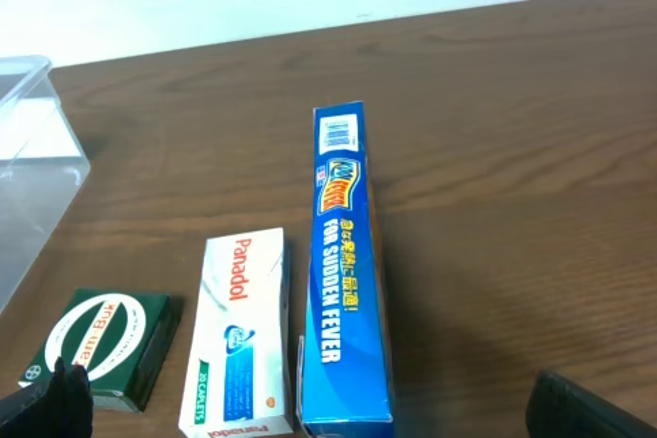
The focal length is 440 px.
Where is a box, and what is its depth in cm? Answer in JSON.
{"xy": [236, 393], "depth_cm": 20.9}
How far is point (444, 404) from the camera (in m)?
0.220
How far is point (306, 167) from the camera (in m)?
0.364
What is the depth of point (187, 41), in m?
0.555
